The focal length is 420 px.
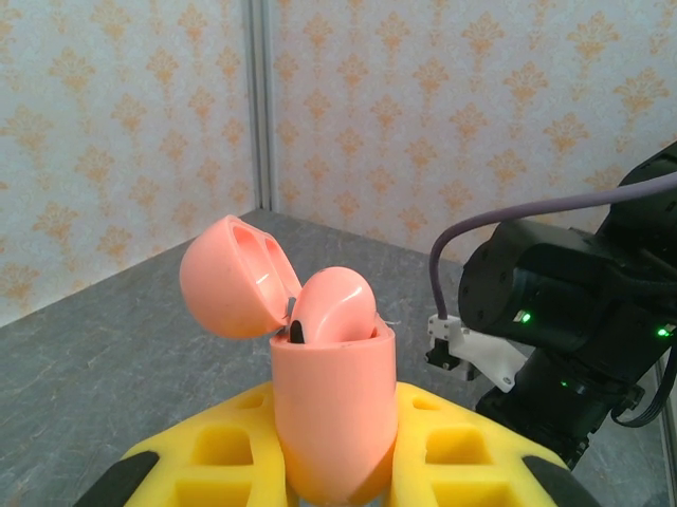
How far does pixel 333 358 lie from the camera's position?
60 millimetres

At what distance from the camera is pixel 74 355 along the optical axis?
474 millimetres

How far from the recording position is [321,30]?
72.1cm

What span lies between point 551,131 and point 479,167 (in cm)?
11.4

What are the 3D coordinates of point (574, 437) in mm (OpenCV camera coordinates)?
(159, 121, 272)

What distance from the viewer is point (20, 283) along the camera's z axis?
0.548 metres

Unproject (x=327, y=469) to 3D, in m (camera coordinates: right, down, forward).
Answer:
(-0.001, 0.032, 0.062)

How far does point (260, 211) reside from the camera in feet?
2.859

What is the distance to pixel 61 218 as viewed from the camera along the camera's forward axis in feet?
1.883

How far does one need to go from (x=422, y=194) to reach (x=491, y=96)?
0.637 feet

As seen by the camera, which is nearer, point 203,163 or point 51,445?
point 51,445

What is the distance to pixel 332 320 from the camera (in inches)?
2.69

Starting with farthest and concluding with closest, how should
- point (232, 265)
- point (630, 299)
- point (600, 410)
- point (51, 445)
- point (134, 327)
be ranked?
point (134, 327)
point (51, 445)
point (600, 410)
point (630, 299)
point (232, 265)

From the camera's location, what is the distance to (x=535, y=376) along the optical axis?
0.919 ft

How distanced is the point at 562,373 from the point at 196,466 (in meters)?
0.267

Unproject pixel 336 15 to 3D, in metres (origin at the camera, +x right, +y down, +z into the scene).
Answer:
(0.006, -0.404, 0.697)

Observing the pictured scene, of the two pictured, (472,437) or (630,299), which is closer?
(472,437)

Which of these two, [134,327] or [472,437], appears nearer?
[472,437]

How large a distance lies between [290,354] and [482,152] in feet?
2.206

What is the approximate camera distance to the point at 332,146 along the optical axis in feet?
2.628

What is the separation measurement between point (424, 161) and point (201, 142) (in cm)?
40.1

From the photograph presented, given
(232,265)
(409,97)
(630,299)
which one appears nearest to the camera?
(232,265)

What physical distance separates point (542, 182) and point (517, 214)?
0.466 meters
